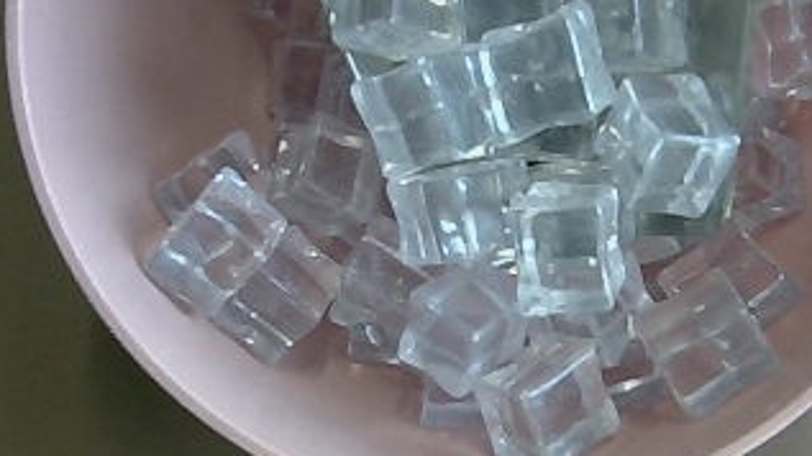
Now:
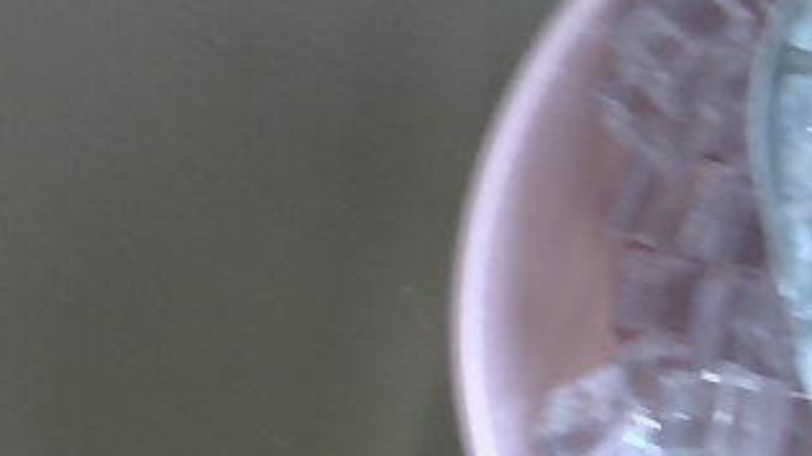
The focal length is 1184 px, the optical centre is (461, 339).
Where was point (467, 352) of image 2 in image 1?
[15, 72]
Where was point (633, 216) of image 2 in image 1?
[275, 3]
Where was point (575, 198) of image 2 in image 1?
out of view
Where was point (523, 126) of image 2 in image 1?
out of view
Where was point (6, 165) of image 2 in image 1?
out of view
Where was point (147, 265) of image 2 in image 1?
out of view
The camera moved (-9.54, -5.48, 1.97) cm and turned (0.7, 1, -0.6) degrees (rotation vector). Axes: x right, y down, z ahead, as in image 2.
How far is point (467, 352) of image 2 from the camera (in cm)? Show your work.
Same point in image 1: (15, 72)
Lens distortion: small
Corrected for the turn = (15, 72) rotated by (-0.7, -1, 0.6) degrees = (-5, 81)
Parallax in x = -5 - 467 = -472 px
Pixels from centre = -5 - 461 = -466 px
Depth = (focal length * move right - pixels from centre * move ahead) / parallax = (1184 * (-9.54) - (-466) * 1.97) / (-472) = (-11295.36 - (-918.02)) / (-472) = -10377.34 / (-472) = 22.0 cm
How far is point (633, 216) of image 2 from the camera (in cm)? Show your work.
Same point in image 1: (275, 3)
Lens distortion: small
Corrected for the turn = (275, 3) rotated by (-0.7, -1, 0.6) degrees = (258, 16)
Parallax in x = 258 - 633 = -375 px
Pixels from centre = 258 - 461 = -203 px
Depth = (focal length * move right - pixels from centre * move ahead) / parallax = (1184 * (-9.54) - (-203) * 1.97) / (-375) = (-11295.36 - (-399.91)) / (-375) = -10895.45 / (-375) = 29.1 cm
